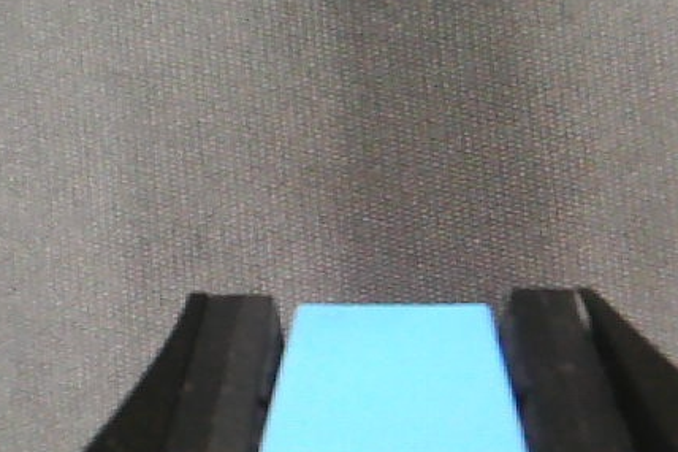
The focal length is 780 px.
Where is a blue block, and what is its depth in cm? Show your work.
Location: (393, 440)
Endpoints: (266, 424), (518, 424)
Size in the image = 518 - 266 = 252 px
Real size ~ 2.6 cm
Depth = focal length * real size / size in the image = 780 * 2.6 / 252 = 8.0 cm
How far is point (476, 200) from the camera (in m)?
0.223
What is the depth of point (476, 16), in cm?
22.5
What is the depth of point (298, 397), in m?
0.087
